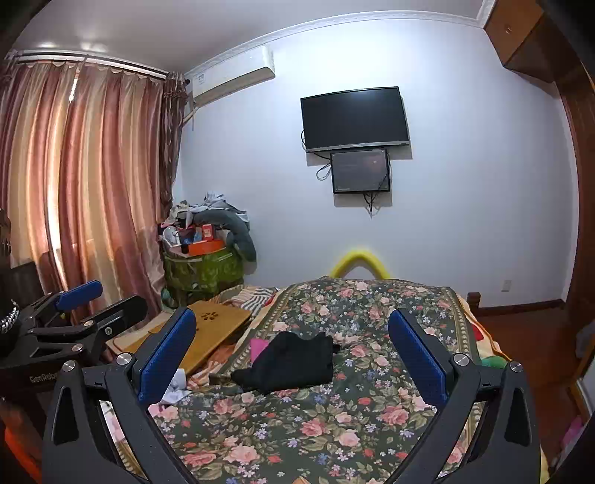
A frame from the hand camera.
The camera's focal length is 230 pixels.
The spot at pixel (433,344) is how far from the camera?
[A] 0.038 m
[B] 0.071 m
[B]

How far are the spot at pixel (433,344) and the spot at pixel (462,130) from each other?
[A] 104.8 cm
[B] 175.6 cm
[B]

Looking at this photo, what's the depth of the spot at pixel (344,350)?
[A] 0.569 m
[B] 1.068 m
[A]

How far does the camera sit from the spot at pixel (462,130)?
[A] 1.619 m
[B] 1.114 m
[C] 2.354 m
[B]

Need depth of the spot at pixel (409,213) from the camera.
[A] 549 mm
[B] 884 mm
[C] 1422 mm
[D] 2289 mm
[C]

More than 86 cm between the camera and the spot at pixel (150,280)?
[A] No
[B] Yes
[B]

